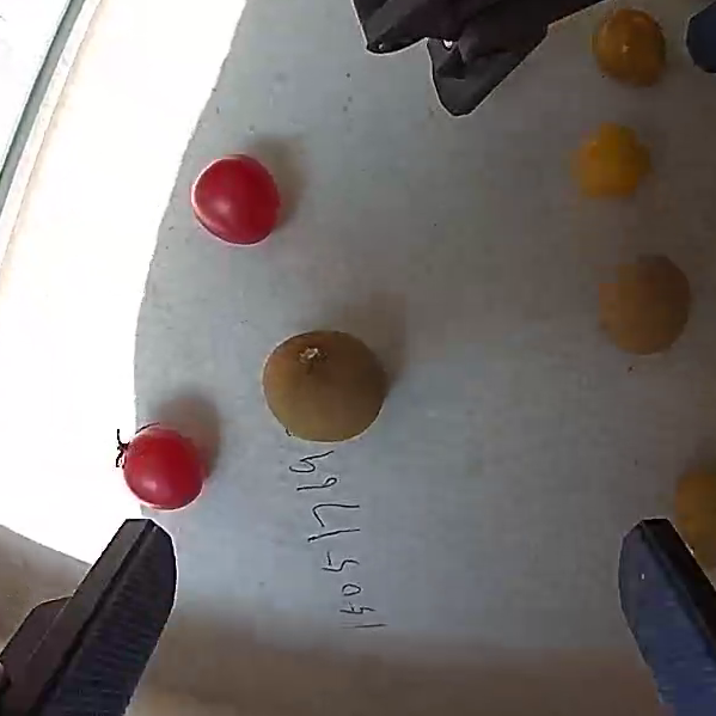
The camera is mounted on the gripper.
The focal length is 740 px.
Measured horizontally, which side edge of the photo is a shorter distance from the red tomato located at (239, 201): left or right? left
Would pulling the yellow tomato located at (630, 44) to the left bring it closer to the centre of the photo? yes
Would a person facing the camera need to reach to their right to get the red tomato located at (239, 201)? yes
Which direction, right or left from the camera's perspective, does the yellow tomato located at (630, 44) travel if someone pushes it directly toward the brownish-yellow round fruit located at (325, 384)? left
